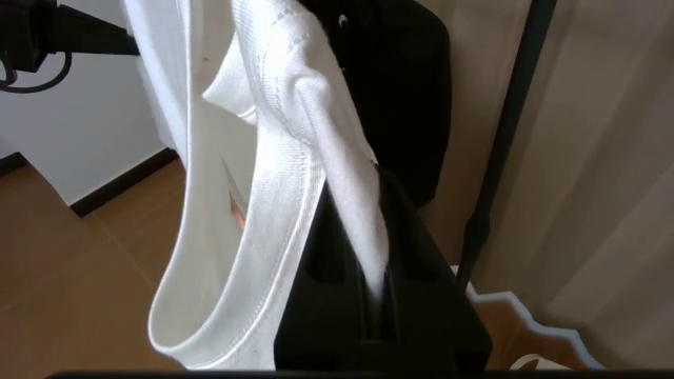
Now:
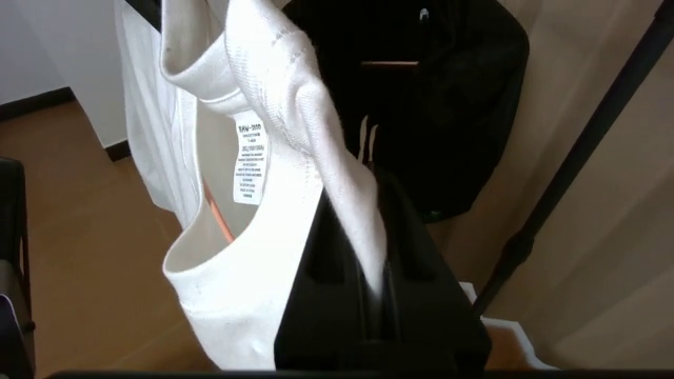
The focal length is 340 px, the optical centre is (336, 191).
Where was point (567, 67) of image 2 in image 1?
[495, 44]
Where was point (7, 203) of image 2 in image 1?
out of view
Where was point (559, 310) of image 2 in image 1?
[544, 272]
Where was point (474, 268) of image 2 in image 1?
[458, 250]
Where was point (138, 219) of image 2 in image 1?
[118, 272]
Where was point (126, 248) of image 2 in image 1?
[111, 305]
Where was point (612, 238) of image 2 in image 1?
[574, 195]
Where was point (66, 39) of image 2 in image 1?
[4, 105]
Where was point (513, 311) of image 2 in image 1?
[503, 282]
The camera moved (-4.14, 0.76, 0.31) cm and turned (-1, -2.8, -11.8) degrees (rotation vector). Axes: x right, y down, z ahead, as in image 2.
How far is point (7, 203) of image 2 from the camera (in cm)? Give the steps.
Same point in image 1: out of view, so can't triangulate
Depth by eye ≈ 44.3 cm
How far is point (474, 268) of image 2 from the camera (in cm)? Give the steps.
Same point in image 1: (458, 250)
Lens distortion: small
With the camera's turn undone = (458, 250) rotated by (1, 2.8, 11.8) degrees = (462, 271)
Parallax in x = 462 - 474 = -12 px
Pixels from centre = 462 - 336 = 126 px
Depth = (focal length * move right - pixels from centre * move ahead) / parallax = (340 * (-4.14) - 126 * 0.31) / (-12) = (-1407.6 - 39.06) / (-12) = -1446.66 / (-12) = 120.6 cm
